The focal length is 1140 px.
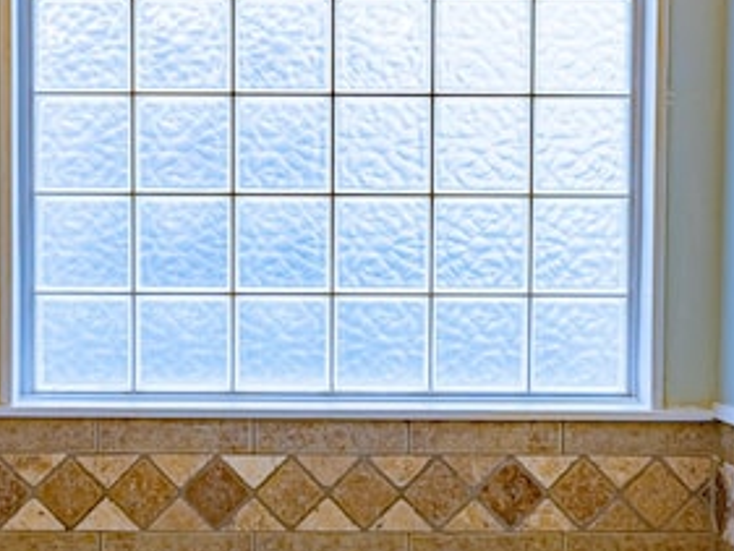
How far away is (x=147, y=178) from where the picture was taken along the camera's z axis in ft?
7.46

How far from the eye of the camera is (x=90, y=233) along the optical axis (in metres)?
2.27

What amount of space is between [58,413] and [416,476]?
697 millimetres

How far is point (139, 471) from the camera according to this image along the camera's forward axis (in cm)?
218

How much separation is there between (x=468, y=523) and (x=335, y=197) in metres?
0.69

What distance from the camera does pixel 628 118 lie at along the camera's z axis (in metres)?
2.27

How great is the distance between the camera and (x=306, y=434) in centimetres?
218

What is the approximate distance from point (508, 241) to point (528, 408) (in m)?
0.34

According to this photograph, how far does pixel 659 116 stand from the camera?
2200 mm

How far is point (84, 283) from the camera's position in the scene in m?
2.27

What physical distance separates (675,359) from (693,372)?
4 centimetres

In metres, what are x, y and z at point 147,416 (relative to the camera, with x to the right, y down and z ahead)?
(-0.42, 0.27, 2.17)

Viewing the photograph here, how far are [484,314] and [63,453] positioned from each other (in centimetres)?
87

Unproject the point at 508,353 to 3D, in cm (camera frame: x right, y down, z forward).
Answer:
(28, 16, 229)

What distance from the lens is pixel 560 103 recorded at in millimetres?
2283

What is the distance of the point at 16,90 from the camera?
2188 mm

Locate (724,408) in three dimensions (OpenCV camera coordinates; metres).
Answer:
(0.67, 0.25, 2.15)

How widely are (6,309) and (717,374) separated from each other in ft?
4.50
